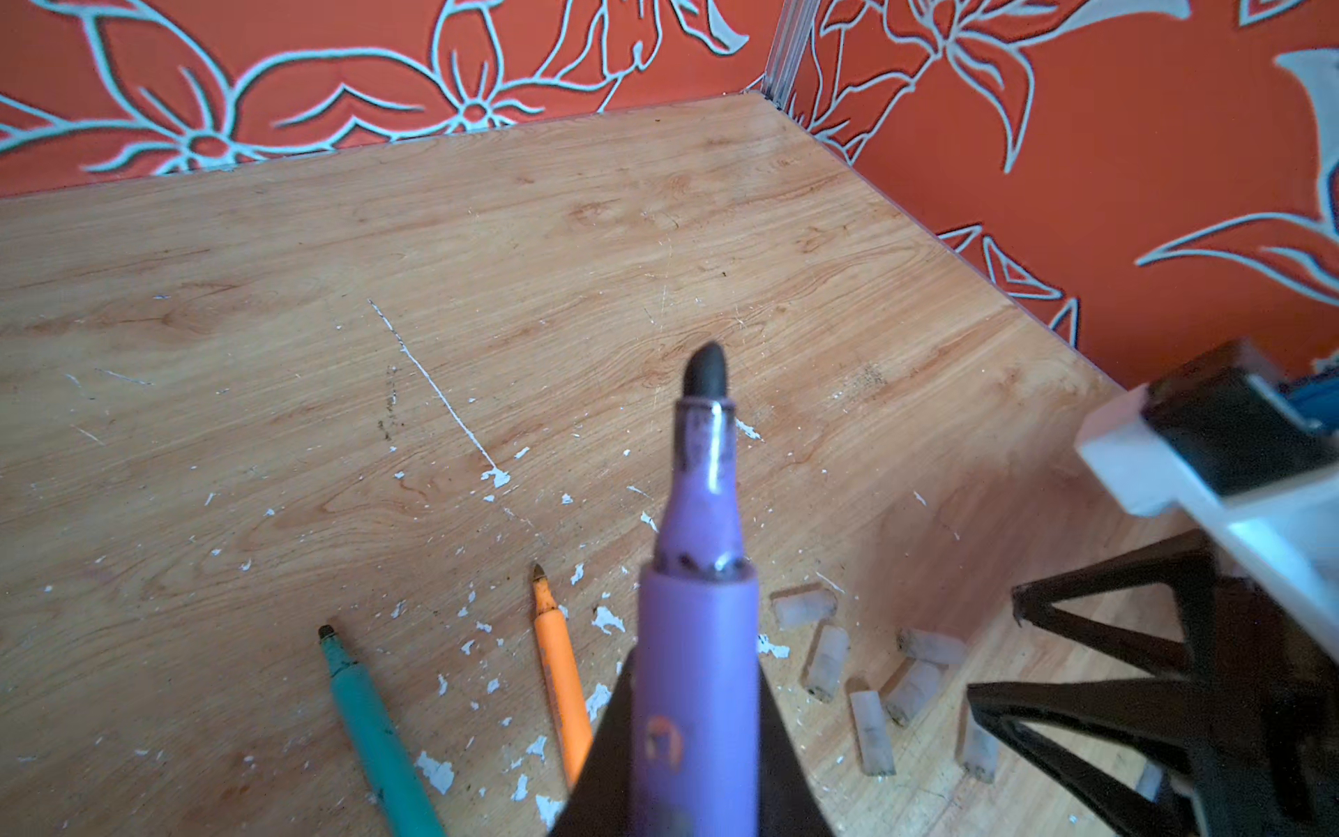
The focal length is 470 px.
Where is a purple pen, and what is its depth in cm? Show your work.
Position in the image: (694, 678)
Endpoints: (640, 589), (758, 591)
Size in the image = √((758 - 640)² + (591 - 589)²) = 118 px
Physical size ≈ 1.4 cm
Depth = focal length · physical size / size in the image = 470 · 1.4 / 118 = 5.6 cm
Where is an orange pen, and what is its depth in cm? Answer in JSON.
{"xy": [551, 623], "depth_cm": 24.7}
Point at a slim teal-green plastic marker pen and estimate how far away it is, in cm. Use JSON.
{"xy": [402, 797], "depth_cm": 20.0}
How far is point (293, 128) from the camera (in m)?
0.44
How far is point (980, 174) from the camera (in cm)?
57.4
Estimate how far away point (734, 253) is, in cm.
46.9
